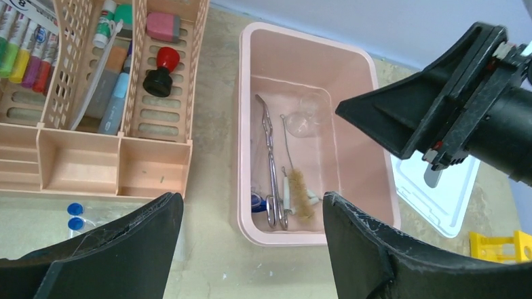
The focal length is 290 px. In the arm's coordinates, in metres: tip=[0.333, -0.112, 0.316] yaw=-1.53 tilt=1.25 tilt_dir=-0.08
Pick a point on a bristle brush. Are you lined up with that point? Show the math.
Bristle brush: at (297, 187)
Where the gripper would land if lowered straight down: (186, 243)
Gap right in the image ≈ 0.171 m
Gap up in the image ≈ 0.095 m
Image right, in the arm's axes = (cos(yaw), sin(yaw)) = (cos(-1.53), sin(-1.53)) = (0.041, -0.999)
Image up, in the arm's axes = (-sin(yaw), cos(yaw)) = (0.999, 0.041)
Move = gap right × image right + gap up × image up = 0.171 × (0.041, -0.999) + 0.095 × (0.999, 0.041) = (0.102, -0.167) m
New position = tip + move = (0.333, -0.112) + (0.102, -0.167) = (0.435, -0.279) m
Distance to move = √(0.102² + (-0.167)²) = 0.196 m
Lined up (within 0.02 m)? 0.196 ≥ 0.02, so no
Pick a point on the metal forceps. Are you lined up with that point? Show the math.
Metal forceps: at (271, 167)
Where the gripper would land if lowered straight down: (186, 243)
Gap right in the image ≈ 0.124 m
Gap up in the image ≈ 0.125 m
Image right, in the arm's axes = (cos(yaw), sin(yaw)) = (cos(-1.53), sin(-1.53)) = (0.041, -0.999)
Image up, in the arm's axes = (-sin(yaw), cos(yaw)) = (0.999, 0.041)
Move = gap right × image right + gap up × image up = 0.124 × (0.041, -0.999) + 0.125 × (0.999, 0.041) = (0.130, -0.119) m
New position = tip + move = (0.333, -0.112) + (0.130, -0.119) = (0.463, -0.231) m
Distance to move = √(0.130² + (-0.119)²) = 0.176 m
Lined up (within 0.02 m)? 0.176 ≥ 0.02, so no
